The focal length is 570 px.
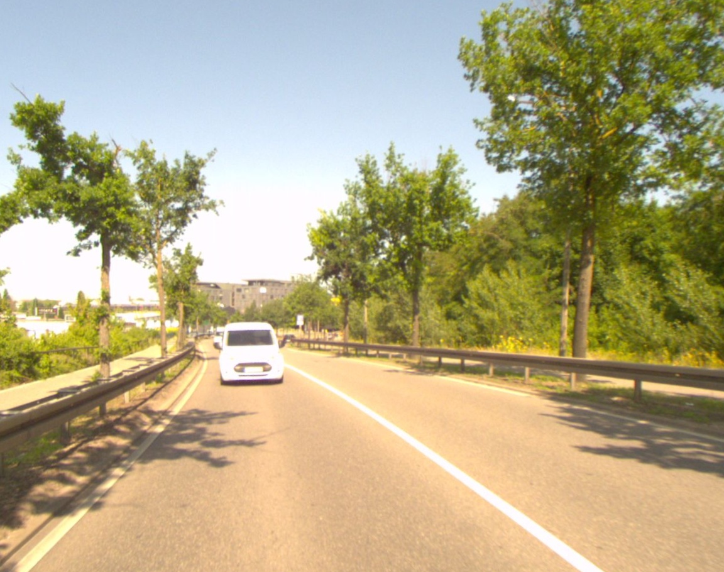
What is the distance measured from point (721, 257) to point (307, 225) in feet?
70.6

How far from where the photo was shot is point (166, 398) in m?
12.4

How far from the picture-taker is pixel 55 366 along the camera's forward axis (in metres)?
17.1

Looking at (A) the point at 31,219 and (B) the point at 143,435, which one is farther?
(A) the point at 31,219

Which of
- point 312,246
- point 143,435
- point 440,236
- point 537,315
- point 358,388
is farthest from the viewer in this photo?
point 312,246

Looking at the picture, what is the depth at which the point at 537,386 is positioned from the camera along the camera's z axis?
1515 centimetres

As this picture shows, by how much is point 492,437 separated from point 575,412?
2944 mm

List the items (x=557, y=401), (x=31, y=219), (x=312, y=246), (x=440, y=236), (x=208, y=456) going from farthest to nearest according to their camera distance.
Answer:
(x=312, y=246) → (x=440, y=236) → (x=557, y=401) → (x=31, y=219) → (x=208, y=456)

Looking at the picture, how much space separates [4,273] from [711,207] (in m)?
28.5

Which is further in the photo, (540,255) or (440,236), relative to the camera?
(540,255)

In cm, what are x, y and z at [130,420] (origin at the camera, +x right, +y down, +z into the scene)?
(-394, 226, 901)

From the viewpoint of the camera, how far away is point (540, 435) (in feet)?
28.8

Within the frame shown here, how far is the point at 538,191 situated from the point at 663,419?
6041 millimetres

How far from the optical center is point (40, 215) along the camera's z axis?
34.2 ft

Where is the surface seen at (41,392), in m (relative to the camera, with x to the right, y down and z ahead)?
(-8.21, 2.69, 13.36)

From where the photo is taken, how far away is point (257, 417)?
415 inches

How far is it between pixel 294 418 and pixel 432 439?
302cm

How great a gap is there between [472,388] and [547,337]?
16.9 m

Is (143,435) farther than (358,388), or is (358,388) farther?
(358,388)

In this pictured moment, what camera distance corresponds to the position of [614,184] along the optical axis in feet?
43.2

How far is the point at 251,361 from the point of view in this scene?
15.3 meters

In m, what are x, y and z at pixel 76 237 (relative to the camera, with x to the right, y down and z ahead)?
(-6.06, -1.04, 11.40)

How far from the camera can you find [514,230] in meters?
41.1
